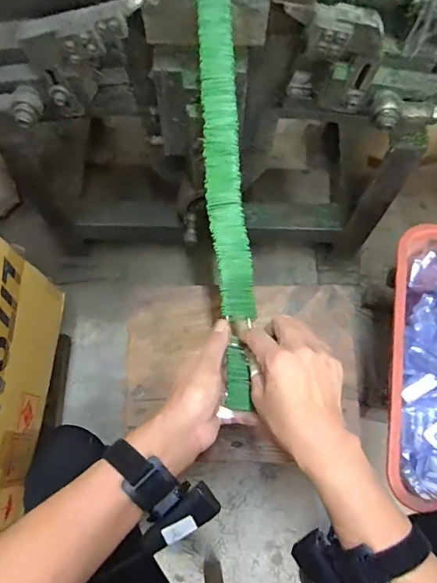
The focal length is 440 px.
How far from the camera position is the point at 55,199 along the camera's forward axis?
40.65 inches

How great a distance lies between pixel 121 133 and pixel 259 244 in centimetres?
55.7

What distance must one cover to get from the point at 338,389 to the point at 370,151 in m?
0.860

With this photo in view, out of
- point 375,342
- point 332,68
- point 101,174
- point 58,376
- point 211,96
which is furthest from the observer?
point 101,174

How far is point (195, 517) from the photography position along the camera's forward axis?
354mm

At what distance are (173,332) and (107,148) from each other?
2.908 feet

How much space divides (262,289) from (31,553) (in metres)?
0.457

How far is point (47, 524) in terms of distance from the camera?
1.021 ft

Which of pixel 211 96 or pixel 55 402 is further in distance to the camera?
pixel 55 402

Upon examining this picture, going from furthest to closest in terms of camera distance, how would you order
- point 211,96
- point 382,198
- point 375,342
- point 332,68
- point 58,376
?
1. point 375,342
2. point 58,376
3. point 382,198
4. point 332,68
5. point 211,96

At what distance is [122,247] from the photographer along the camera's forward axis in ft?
3.784

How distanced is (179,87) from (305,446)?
54.1 cm

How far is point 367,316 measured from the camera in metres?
1.145

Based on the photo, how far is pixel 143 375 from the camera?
620 millimetres

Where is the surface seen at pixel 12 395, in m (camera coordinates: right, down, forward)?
(-0.316, 0.160, 0.653)

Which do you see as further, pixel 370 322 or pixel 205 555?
pixel 370 322

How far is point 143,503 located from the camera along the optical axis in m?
0.340

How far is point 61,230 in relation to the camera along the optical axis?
1075 millimetres

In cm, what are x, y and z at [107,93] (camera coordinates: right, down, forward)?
(-16.6, -29.1, 68.8)

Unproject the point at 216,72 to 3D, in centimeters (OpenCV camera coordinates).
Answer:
(-0.2, -23.5, 50.4)

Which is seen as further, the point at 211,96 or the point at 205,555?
the point at 205,555

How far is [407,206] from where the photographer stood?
1.278m

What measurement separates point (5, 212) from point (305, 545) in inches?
42.80
